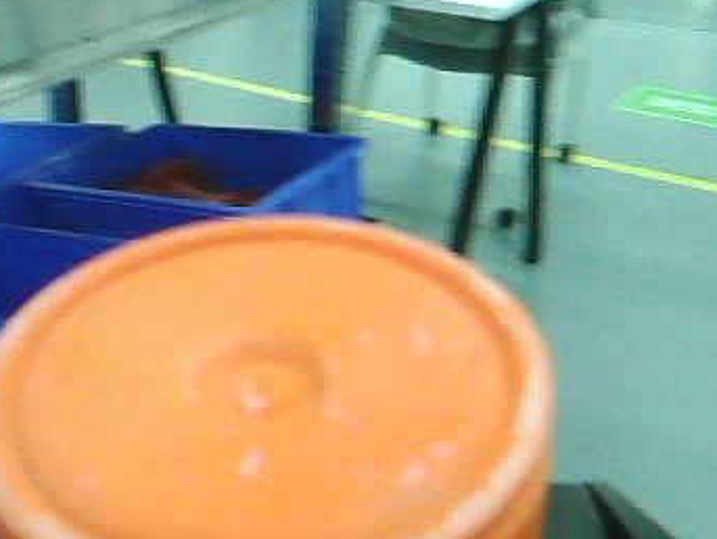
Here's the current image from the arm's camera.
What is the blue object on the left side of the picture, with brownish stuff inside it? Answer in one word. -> Bin
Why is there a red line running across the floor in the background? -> The line across the floor is yellow, not red, and the photo doesn't show what it's for.
For the point located at (x=258, y=412) and the spot at pixel (x=621, y=431), which is farther from the camera? -> the spot at pixel (x=621, y=431)
distance from camera to the spot at pixel (x=224, y=454)? In cm, please. No need to be exact. -> about 8 cm
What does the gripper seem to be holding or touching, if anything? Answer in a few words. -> Apparently a round orange object
Compared with the spot at pixel (x=57, y=427), is the point located at (x=26, y=26) closer to the camera? (yes/no) -> no
